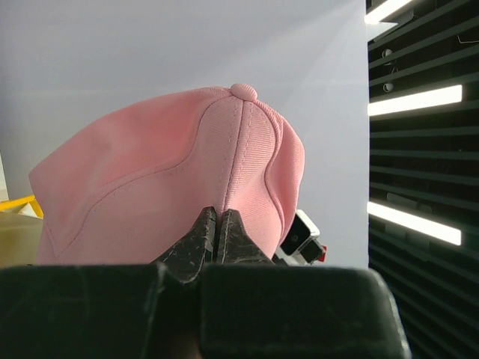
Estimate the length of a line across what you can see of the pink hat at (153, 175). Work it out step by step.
Real size ~ 16.8 cm
Opposite edges: (31, 181), (303, 168)
Apparent size = sqrt((303 - 31)**2 + (181 - 168)**2) = 272 px
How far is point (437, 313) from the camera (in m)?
2.08
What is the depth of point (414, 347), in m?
2.30
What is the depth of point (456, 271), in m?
1.92
